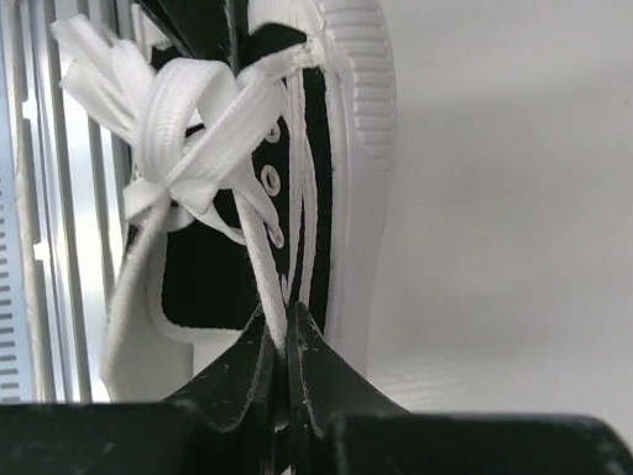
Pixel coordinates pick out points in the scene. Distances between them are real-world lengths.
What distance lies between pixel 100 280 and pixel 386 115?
28.3 centimetres

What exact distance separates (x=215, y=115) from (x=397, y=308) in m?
0.234

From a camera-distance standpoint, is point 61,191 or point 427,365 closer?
point 427,365

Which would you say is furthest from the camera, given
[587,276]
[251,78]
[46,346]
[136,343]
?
[46,346]

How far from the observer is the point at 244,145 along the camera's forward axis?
0.407 ft

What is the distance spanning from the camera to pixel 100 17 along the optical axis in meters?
0.371

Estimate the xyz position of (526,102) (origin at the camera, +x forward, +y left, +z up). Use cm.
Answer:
(32.0, -13.5, 8.7)

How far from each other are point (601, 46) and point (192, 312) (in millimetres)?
306

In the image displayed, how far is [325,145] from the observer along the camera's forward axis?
155 mm

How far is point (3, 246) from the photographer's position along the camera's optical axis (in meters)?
0.375

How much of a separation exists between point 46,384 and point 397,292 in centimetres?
27.9

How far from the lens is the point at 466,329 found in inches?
12.58

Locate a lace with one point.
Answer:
[259,234]

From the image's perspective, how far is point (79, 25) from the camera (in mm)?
146

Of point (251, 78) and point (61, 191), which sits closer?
point (251, 78)

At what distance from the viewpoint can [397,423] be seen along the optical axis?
34 mm

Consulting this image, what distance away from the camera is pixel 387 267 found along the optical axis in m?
0.330

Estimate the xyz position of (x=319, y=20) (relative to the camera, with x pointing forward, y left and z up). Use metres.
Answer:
(0.148, -0.001, 0.066)
